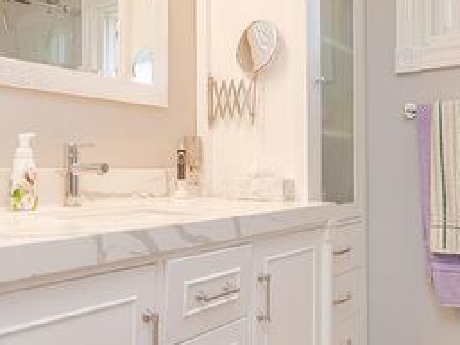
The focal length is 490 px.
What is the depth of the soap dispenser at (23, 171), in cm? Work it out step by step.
Endpoints: (21, 133), (24, 210)
Actual span ≈ 19.5 cm
Span in the image = √((24 - 21)² + (210 - 133)²) = 77 px
Distance from the camera = focal length · actual span / span in the image = 490 · 19.5 / 77 = 124.1 cm
